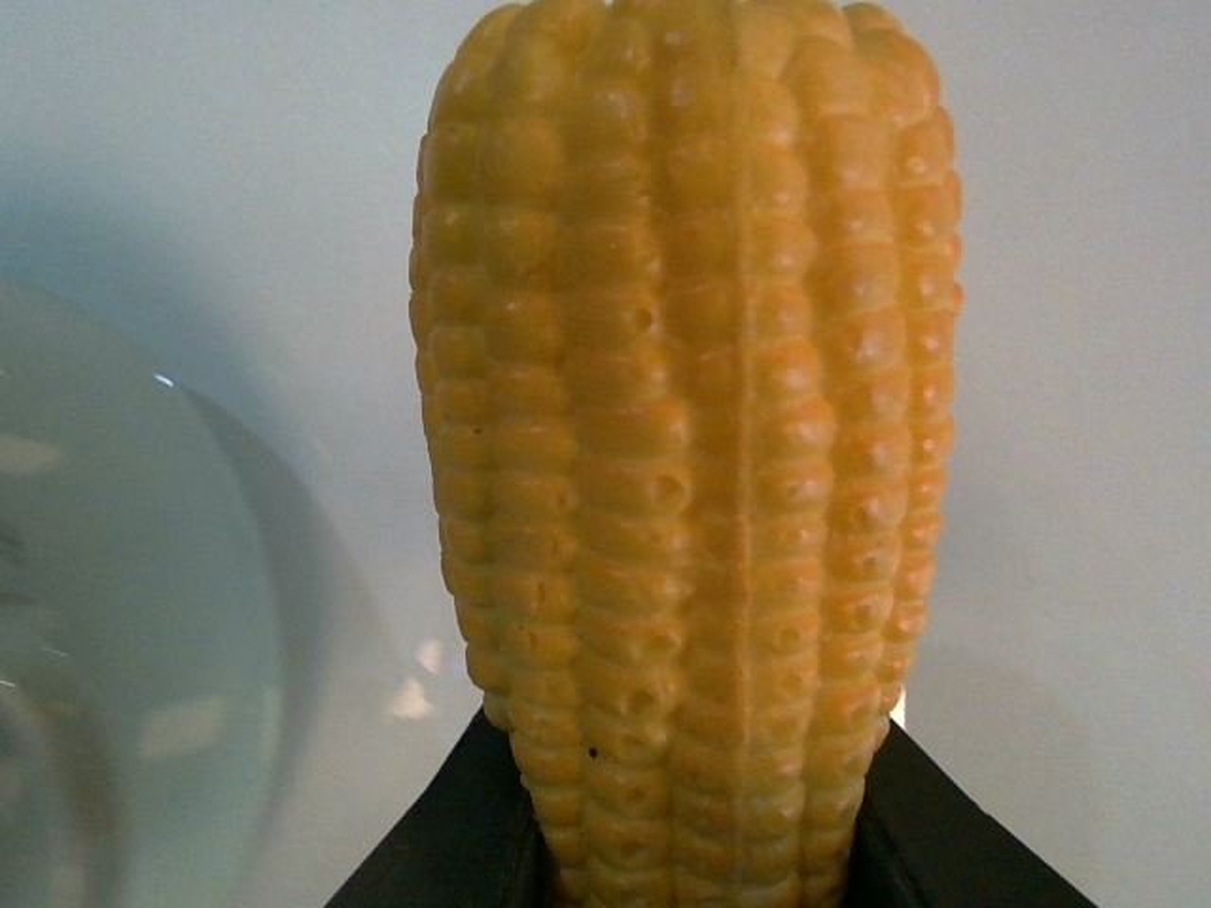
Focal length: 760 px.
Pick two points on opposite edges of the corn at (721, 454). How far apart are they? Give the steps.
Real size ≈ 4.5 cm
Edge pixels: (432, 454), (945, 454)
Apparent size = 945 - 432 = 513 px
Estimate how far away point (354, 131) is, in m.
0.248
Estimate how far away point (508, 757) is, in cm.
7.0
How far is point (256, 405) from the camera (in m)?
0.242
